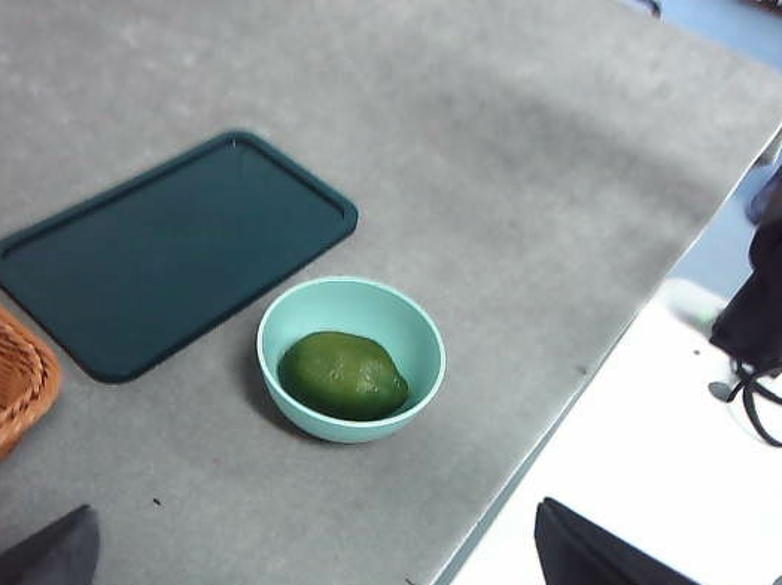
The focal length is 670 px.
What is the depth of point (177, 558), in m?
0.389
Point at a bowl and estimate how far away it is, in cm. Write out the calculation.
Location: (359, 305)
Edges: (325, 277), (379, 438)
Size in pixels = √((379 − 325)² + (438 − 277)²) = 170 px
True size ≈ 11.7 cm
Depth = focal length × true size ÷ size in pixels = 670 × 11.7 ÷ 170 = 46.1 cm
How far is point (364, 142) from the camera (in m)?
0.658
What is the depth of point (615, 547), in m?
0.101
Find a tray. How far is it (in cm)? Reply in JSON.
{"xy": [148, 264], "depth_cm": 52.3}
